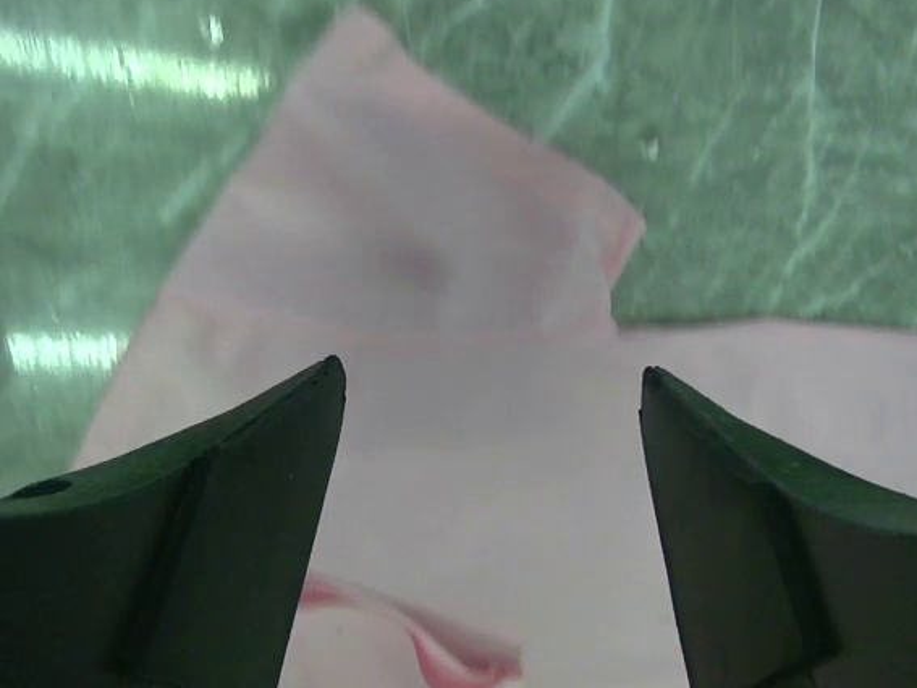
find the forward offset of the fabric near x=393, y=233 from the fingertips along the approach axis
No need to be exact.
approximately 10 cm

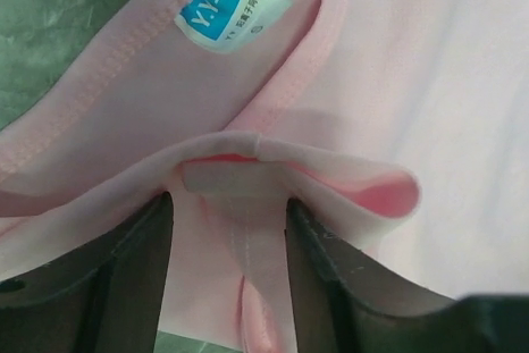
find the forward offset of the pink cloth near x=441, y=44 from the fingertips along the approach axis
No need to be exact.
approximately 8 cm

